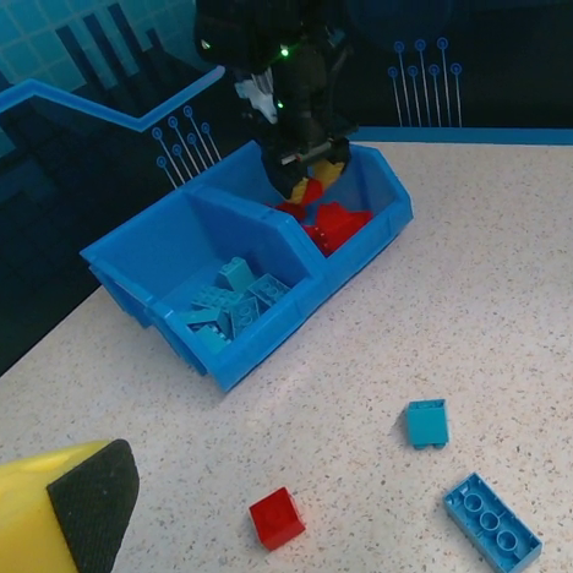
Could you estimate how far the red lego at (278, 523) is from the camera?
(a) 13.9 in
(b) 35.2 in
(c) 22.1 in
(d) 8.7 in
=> (a)
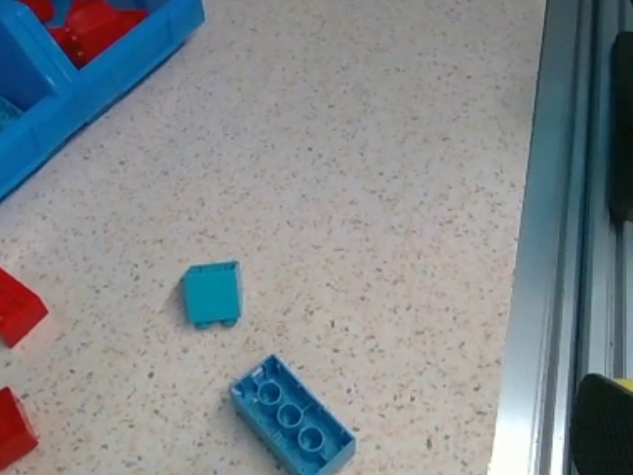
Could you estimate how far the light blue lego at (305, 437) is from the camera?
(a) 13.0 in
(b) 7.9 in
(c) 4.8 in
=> (a)
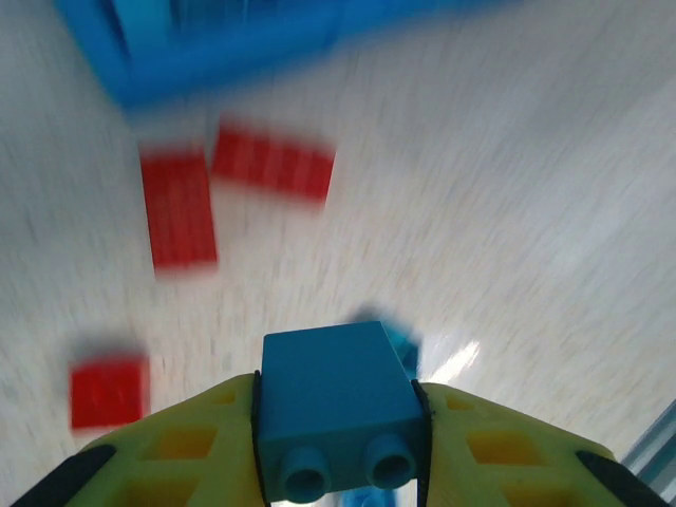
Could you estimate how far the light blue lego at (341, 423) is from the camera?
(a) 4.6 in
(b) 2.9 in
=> (b)
